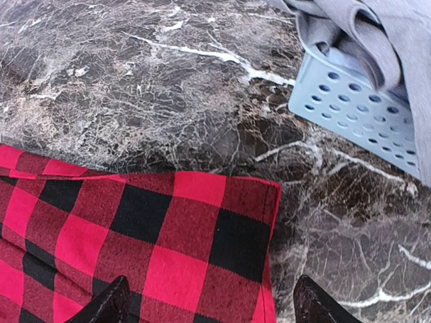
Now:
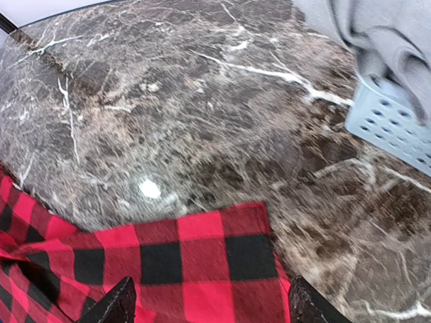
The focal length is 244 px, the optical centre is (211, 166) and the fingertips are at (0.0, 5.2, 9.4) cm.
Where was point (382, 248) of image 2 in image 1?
[336, 235]
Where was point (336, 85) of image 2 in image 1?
[278, 65]
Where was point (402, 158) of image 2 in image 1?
[351, 139]
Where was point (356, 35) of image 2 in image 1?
[301, 0]
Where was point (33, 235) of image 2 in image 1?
out of view
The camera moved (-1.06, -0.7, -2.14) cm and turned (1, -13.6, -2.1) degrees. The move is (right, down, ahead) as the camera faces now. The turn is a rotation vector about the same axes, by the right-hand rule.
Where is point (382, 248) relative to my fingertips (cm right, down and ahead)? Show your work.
In image 1: (336, 235)
Lens distortion: too large to triangulate
Depth ≈ 16.3 cm
Right of the camera ≈ 14.5 cm
Down from the camera ≈ 6.9 cm
From the fingertips = (right, down, depth) − fingertips = (14.5, 6.9, 16.3) − (0.0, 5.2, 9.4) = (14.5, 1.7, 6.9) cm
If I closed now, would that point be between the fingertips? no
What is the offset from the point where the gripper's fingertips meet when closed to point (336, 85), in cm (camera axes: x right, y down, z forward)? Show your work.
In image 1: (278, 65)
Lens distortion: too large to triangulate
Depth ≈ 20.8 cm
Right of the camera ≈ 12.2 cm
Down from the camera ≈ -7.9 cm
From the fingertips = (right, down, depth) − fingertips = (12.2, -7.9, 20.8) − (0.0, 5.2, 9.4) = (12.2, -13.1, 11.4) cm
If I closed now, would that point be between the fingertips? no
